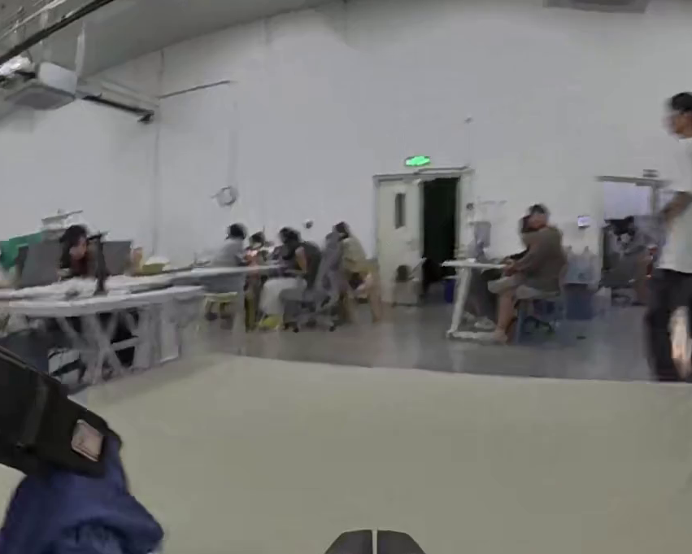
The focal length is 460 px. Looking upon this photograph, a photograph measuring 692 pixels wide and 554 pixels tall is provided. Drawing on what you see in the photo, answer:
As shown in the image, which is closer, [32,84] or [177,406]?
[177,406]

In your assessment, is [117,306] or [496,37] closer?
[117,306]

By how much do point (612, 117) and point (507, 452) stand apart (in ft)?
23.197

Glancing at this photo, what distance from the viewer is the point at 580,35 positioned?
6.121m

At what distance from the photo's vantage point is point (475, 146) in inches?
267.23

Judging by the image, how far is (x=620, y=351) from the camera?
3802 mm

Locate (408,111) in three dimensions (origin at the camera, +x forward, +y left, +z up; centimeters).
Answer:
(708.1, -96.5, 266.2)

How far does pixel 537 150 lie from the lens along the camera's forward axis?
21.265 feet

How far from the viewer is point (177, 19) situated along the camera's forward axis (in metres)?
7.483

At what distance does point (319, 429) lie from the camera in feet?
2.960

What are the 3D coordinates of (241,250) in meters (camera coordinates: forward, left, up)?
(5.205, 1.185, 0.318)

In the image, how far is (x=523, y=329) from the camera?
4472 mm

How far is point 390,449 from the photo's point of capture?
79.9 centimetres

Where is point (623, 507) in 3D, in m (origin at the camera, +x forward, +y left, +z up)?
(0.521, -0.395, -0.319)

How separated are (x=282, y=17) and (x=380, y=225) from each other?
4332 mm

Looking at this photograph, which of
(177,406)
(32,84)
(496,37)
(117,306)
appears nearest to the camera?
(177,406)

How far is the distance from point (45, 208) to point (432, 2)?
9.494 meters

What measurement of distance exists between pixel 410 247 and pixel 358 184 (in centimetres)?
132.7

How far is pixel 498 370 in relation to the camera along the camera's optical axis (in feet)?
10.722

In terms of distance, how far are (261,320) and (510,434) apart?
455.4 cm

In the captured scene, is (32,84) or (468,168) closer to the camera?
(32,84)

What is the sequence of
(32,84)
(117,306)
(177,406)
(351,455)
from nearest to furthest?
1. (351,455)
2. (177,406)
3. (117,306)
4. (32,84)

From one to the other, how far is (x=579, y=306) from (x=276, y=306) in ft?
12.436
